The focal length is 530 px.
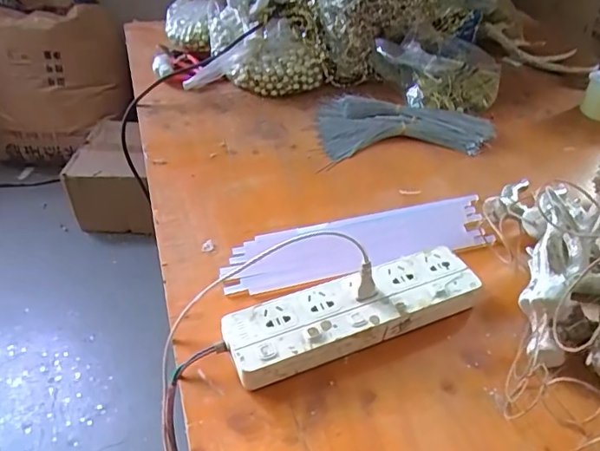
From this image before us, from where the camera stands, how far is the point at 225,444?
1.385 feet

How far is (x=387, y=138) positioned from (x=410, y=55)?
164mm

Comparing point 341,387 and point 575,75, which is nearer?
point 341,387

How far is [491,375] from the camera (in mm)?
475

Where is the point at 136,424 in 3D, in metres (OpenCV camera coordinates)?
(-0.336, 0.409, 1.081)

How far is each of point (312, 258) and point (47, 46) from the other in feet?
4.741

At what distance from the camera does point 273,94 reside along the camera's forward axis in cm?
90.9

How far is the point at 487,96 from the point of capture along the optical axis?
892 mm

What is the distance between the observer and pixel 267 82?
894mm

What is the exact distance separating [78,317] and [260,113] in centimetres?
81.3

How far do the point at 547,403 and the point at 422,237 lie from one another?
0.252 metres

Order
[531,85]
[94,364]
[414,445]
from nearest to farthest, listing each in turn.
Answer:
[414,445]
[531,85]
[94,364]

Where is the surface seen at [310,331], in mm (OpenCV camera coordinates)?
(10, 94, 465)

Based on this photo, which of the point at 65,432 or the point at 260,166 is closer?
the point at 260,166

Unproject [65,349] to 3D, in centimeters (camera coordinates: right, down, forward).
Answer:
(-55.9, 29.5, 125.3)

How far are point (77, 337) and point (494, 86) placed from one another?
1090 millimetres

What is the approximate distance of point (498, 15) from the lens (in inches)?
44.15

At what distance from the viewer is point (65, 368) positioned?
121.4 centimetres

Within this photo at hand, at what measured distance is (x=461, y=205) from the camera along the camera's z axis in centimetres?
67.2

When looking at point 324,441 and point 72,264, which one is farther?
point 72,264

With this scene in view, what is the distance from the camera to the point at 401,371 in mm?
476

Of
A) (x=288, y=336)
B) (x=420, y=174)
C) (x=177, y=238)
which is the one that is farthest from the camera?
(x=420, y=174)

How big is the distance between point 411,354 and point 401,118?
447 mm
